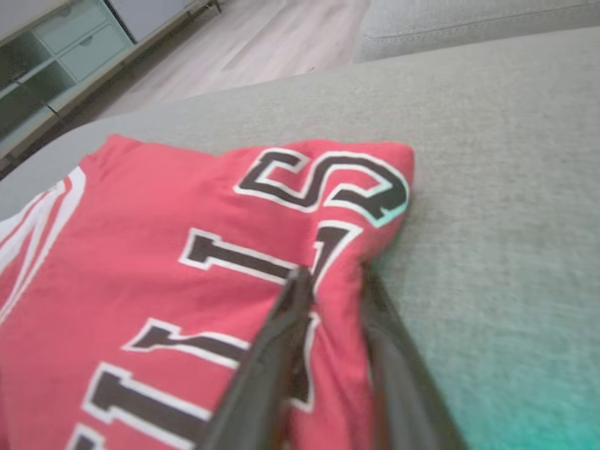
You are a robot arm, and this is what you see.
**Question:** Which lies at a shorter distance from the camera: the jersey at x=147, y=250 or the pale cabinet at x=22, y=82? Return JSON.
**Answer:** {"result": "jersey"}

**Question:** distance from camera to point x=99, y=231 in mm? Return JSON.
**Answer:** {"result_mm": 132}

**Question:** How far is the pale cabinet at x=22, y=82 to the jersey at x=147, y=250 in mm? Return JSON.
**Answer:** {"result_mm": 2056}

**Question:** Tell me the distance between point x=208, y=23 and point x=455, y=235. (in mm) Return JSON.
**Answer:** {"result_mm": 2923}

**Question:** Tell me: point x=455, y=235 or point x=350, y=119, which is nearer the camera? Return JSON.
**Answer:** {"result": "point x=455, y=235"}

